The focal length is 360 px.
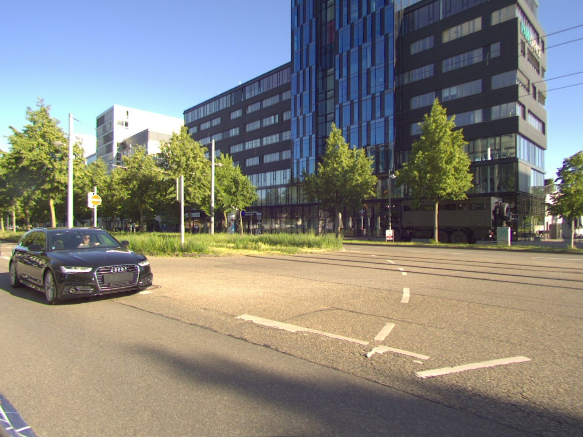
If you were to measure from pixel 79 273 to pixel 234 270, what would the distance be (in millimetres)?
5524

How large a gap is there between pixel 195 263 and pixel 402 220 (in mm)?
24259

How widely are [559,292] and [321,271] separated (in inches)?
227

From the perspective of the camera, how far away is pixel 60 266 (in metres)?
7.07

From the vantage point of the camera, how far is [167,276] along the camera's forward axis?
1055 centimetres

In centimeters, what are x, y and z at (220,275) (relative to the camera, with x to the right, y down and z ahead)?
(-210, 164, 1068)

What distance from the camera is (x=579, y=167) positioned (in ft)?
76.4

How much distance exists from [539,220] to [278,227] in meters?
37.2

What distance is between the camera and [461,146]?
2835cm

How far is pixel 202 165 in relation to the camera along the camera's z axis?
3653 centimetres

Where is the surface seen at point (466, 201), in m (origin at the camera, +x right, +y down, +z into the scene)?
(14.22, -1.38, 30.09)

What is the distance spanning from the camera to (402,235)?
1343 inches

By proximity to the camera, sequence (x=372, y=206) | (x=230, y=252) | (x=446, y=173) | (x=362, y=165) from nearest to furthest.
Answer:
(x=230, y=252) → (x=446, y=173) → (x=362, y=165) → (x=372, y=206)

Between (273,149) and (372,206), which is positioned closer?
(372,206)

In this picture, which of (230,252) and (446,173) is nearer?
(230,252)

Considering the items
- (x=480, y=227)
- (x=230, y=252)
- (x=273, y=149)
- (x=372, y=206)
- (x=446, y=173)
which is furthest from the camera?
(x=273, y=149)

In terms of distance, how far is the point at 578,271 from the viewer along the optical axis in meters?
11.1

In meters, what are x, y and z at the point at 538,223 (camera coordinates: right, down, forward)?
(29.35, 0.51, 44.08)

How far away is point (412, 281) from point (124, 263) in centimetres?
674

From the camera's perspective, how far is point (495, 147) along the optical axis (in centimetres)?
3911

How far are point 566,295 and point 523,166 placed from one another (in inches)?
1487

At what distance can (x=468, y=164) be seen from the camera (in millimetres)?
28771

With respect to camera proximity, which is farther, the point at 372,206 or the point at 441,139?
the point at 372,206
